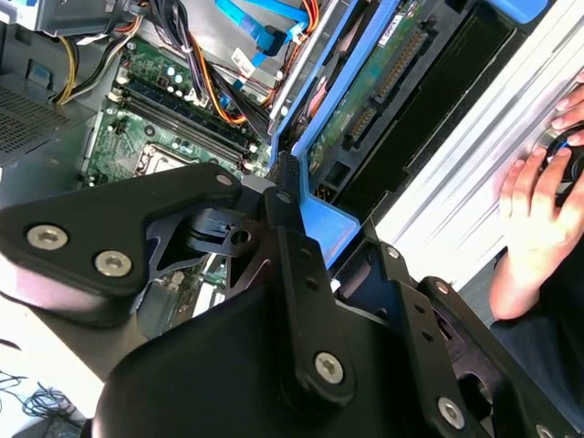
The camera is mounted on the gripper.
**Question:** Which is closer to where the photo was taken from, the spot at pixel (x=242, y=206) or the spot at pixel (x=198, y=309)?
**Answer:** The spot at pixel (x=242, y=206) is closer.

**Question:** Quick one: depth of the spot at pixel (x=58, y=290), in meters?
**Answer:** 0.062 metres, roughly.

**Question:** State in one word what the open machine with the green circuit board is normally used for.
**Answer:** Computing

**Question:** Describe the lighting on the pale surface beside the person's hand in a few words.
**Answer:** Very bright, overexposed

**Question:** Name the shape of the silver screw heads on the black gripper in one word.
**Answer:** Round

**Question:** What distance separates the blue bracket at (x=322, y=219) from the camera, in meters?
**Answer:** Estimated at 0.141 metres.

